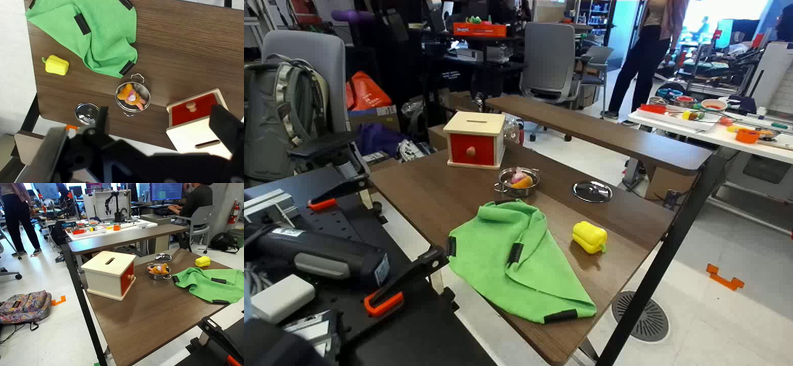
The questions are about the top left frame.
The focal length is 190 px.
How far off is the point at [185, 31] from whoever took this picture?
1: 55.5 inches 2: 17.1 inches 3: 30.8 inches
2
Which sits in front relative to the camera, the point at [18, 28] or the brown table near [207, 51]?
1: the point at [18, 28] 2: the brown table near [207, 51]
2
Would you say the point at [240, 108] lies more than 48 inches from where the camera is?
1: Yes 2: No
2
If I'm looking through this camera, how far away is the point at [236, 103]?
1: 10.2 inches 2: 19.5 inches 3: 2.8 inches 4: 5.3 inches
2
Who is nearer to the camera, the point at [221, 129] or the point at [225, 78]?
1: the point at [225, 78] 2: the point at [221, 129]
2
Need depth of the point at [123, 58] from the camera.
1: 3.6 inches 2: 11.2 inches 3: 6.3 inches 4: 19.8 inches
4
